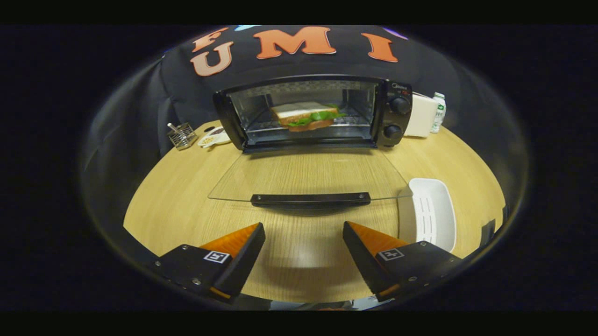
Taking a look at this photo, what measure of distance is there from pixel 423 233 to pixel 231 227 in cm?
27.2

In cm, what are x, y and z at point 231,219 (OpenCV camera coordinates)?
(-11.9, 8.6, 22.6)

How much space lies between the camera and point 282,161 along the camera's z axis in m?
0.323

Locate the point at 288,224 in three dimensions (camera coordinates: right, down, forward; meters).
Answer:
(-0.021, 0.085, 0.212)

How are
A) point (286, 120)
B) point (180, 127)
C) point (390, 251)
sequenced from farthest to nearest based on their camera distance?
point (180, 127) → point (286, 120) → point (390, 251)

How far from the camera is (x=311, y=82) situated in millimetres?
216

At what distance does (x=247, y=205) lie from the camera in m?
0.244

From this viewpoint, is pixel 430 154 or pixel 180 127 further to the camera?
pixel 180 127

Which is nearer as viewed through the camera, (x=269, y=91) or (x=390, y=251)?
(x=390, y=251)

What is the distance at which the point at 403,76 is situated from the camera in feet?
1.457

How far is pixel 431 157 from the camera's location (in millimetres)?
278

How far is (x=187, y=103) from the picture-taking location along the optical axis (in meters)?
0.628

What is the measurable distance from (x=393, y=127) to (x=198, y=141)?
0.652 meters

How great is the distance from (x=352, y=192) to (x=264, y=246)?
0.168 meters

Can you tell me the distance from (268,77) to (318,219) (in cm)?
69.0

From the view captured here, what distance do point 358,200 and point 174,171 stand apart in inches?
20.58

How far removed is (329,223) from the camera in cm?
20.6

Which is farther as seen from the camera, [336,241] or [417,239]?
[336,241]

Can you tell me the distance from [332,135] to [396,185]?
0.171 metres

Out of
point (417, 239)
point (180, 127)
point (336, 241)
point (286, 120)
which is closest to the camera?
point (417, 239)

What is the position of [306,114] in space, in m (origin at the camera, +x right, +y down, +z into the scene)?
(0.006, -0.120, 0.249)

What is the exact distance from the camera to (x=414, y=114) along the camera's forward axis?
10.90 inches

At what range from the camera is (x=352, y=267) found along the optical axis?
0.149m
